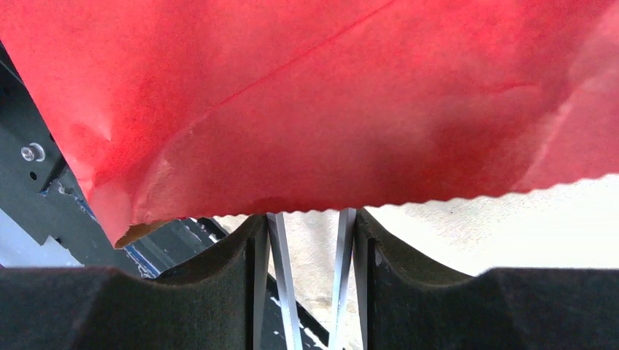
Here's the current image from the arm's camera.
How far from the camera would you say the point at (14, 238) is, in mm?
252 mm.
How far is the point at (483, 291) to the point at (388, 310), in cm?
3.7 cm.
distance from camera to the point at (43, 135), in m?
0.206 m.
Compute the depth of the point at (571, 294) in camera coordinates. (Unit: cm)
3.3 cm.
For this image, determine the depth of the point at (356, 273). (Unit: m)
0.125 m.
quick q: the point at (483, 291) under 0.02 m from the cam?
Nope.
